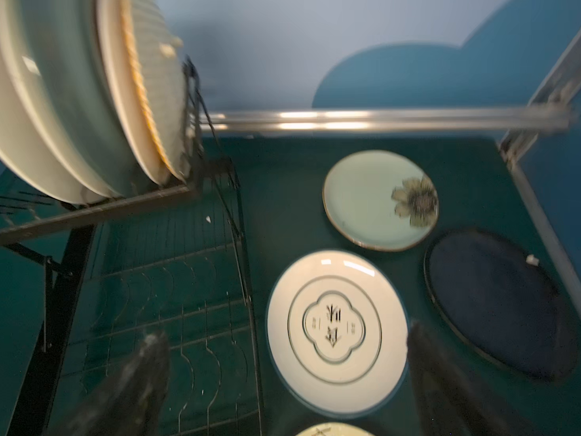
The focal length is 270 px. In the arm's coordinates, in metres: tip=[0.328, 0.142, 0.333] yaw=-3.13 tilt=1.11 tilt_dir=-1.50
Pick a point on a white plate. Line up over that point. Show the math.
White plate: at (336, 374)
Spot straight below the gripper: (307, 386)
Gap right in the image ≈ 0.039 m
Gap up in the image ≈ 0.012 m
Image right, in the arm's axes = (cos(yaw), sin(yaw)) = (cos(-3.13), sin(-3.13)) = (-1.000, -0.012)
Image up, in the arm's axes = (-sin(yaw), cos(yaw)) = (0.012, -1.000)
Move = gap right × image right + gap up × image up = 0.039 × (-1.000, -0.012) + 0.012 × (0.012, -1.000) = (-0.039, -0.012) m
New position = tip + move = (0.328, 0.142) + (-0.039, -0.012) = (0.289, 0.130) m
Length of the move = √((-0.039)² + (-0.012)²) = 0.041 m
Lined up to begin with (within 0.02 m)? 0.041 ≥ 0.02, so no
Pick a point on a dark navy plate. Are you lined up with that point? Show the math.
Dark navy plate: at (498, 300)
Spot straight below the gripper: (307, 386)
Gap right in the image ≈ 0.273 m
Gap up in the image ≈ 0.088 m
Image right, in the arm's axes = (cos(yaw), sin(yaw)) = (cos(-3.13), sin(-3.13)) = (-1.000, -0.012)
Image up, in the arm's axes = (-sin(yaw), cos(yaw)) = (0.012, -1.000)
Move = gap right × image right + gap up × image up = 0.273 × (-1.000, -0.012) + 0.088 × (0.012, -1.000) = (-0.272, -0.091) m
New position = tip + move = (0.328, 0.142) + (-0.272, -0.091) = (0.056, 0.051) m
Length of the move = √((-0.272)² + (-0.091)²) = 0.287 m
Lined up (within 0.02 m)? 0.287 ≥ 0.02, so no
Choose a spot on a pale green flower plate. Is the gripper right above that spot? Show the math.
Pale green flower plate: at (372, 201)
Spot straight below the gripper: (307, 386)
Gap right in the image ≈ 0.136 m
Gap up in the image ≈ 0.256 m
Image right, in the arm's axes = (cos(yaw), sin(yaw)) = (cos(-3.13), sin(-3.13)) = (-1.000, -0.012)
Image up, in the arm's axes = (-sin(yaw), cos(yaw)) = (0.012, -1.000)
Move = gap right × image right + gap up × image up = 0.136 × (-1.000, -0.012) + 0.256 × (0.012, -1.000) = (-0.133, -0.258) m
New position = tip + move = (0.328, 0.142) + (-0.133, -0.258) = (0.195, -0.116) m
Length of the move = √((-0.133)² + (-0.258)²) = 0.290 m
Lined up (within 0.02 m)? 0.290 ≥ 0.02, so no
